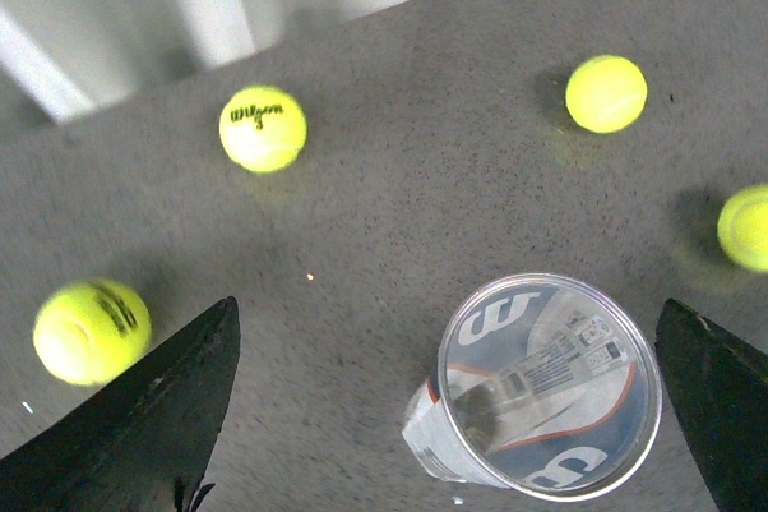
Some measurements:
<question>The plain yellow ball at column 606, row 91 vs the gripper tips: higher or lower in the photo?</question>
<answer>higher</answer>
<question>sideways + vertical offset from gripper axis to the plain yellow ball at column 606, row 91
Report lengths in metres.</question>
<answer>0.168 m right and 0.056 m down</answer>
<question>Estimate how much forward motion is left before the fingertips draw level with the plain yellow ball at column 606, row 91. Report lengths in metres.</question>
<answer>~0.344 m</answer>
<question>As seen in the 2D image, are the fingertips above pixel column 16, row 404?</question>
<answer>yes</answer>
